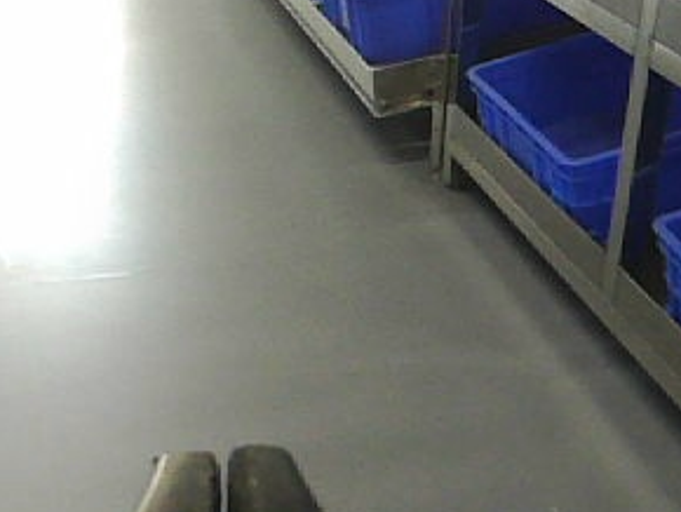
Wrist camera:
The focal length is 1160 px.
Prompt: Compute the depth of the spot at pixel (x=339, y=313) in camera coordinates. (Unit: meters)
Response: 1.95

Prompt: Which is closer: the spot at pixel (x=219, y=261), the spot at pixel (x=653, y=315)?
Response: spot at pixel (x=653, y=315)

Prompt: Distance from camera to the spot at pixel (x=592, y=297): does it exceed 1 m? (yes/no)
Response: yes

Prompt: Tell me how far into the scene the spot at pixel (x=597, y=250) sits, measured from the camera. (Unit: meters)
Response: 1.79

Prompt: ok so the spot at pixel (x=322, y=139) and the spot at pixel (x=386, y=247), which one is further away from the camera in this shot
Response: spot at pixel (x=322, y=139)

